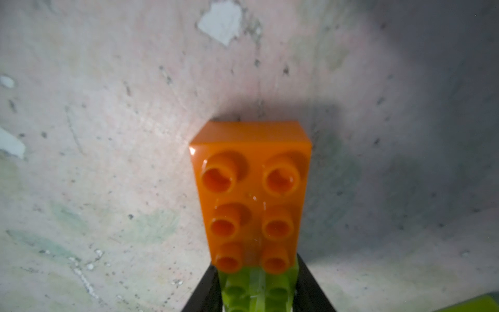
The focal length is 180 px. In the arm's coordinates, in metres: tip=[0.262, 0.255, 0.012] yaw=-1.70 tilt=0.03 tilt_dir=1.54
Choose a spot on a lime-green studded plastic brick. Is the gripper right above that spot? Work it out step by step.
Lime-green studded plastic brick: pixel (255, 290)
Going straight down, the gripper lands at: (252, 260)
Error right in the image ≈ 0.002 m
Error up in the image ≈ 0.011 m (measured parallel to the ground, though from here the point appears below the landing spot)
Image right, in the arm's axes = (cos(yaw), sin(yaw)) = (cos(-1.70), sin(-1.70)) = (-0.129, -0.992)
Image up, in the arm's axes = (-sin(yaw), cos(yaw)) = (0.992, -0.129)
Move = error right × image right + error up × image up = 0.002 × (-0.129, -0.992) + 0.011 × (0.992, -0.129) = (0.011, -0.003) m
Goal = tip + move = (0.262, 0.255) + (0.011, -0.003) = (0.273, 0.252) m
Length of the move = √(0.011² + (-0.003)²) = 0.011 m
Lined up (within 0.02 m)? 0.011 < 0.02, so yes
